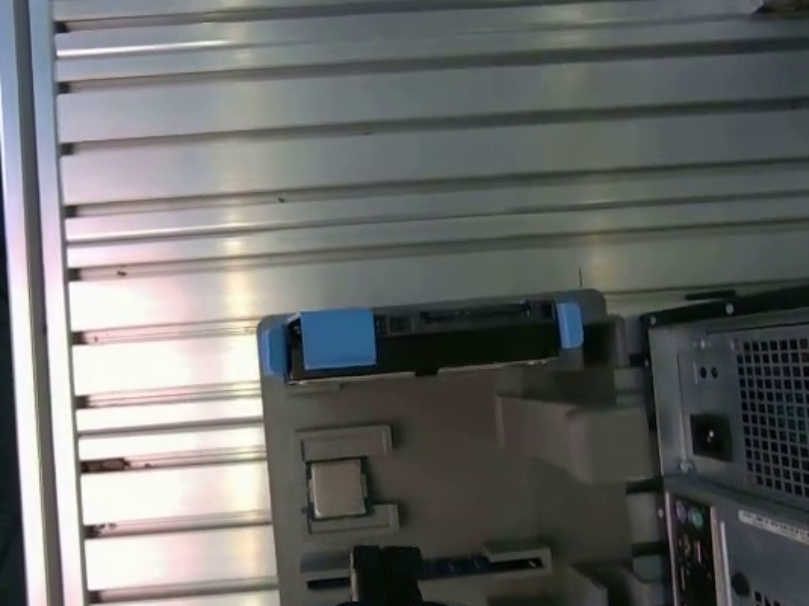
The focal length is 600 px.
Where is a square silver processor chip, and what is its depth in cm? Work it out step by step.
Location: (339, 494)
Edges: (335, 461), (340, 517)
Apparent span = √((340 - 335)² + (517 - 461)²) = 56 px
Real span ≈ 3.2 cm
Depth = focal length × real span / apparent span = 600 × 3.2 / 56 = 34.3 cm
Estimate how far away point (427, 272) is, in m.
0.378
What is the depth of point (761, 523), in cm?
28.1
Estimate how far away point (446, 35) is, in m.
0.384
